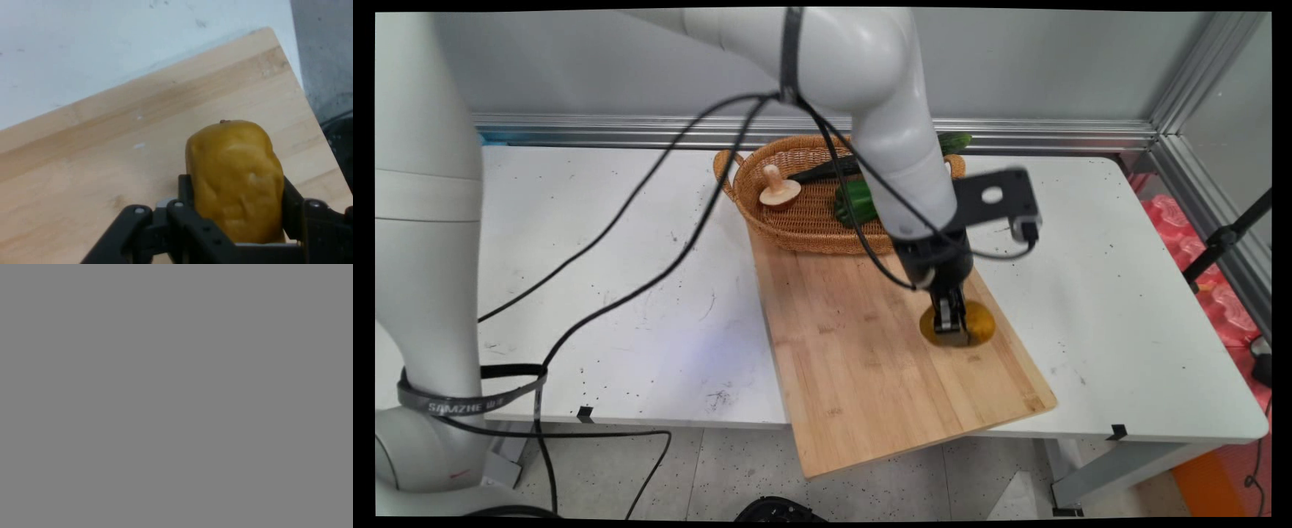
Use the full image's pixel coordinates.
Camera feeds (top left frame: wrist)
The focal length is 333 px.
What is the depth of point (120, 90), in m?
0.291
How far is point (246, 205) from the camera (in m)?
0.152
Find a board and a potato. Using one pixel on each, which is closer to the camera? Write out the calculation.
Board: pixel (110, 154), depth ~ 28.4 cm
Potato: pixel (237, 171), depth ~ 15.4 cm
Comparison: 15.4 < 28.4
Closer: potato
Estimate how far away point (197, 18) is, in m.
0.321
